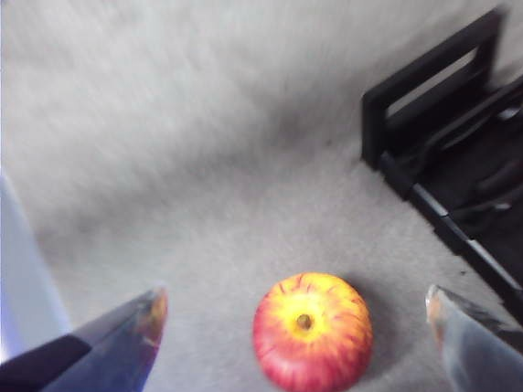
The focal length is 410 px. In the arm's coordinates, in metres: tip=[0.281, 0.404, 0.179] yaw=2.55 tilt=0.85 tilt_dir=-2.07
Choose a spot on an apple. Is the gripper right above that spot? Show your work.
Apple: at (311, 332)
Where the gripper would land: (315, 347)
Offset right in the picture ≈ -0.003 m
Offset up in the picture ≈ 0.008 m
Picture right, in the arm's axes = (cos(yaw), sin(yaw)) = (cos(2.55), sin(2.55)) = (-0.830, 0.558)
Picture up, in the arm's axes = (-sin(yaw), cos(yaw)) = (-0.558, -0.830)
Move = offset right · picture right + offset up · picture up = -0.003 · (-0.830, 0.558) + 0.008 · (-0.558, -0.830) = (-0.002, -0.008) m
Target = tip + move = (0.281, 0.404) + (-0.002, -0.008) = (0.279, 0.396) m
Distance to move = √((-0.002)² + (-0.008)²) = 0.008 m
Lined up (within 0.02 m)? 0.008 < 0.02, so yes
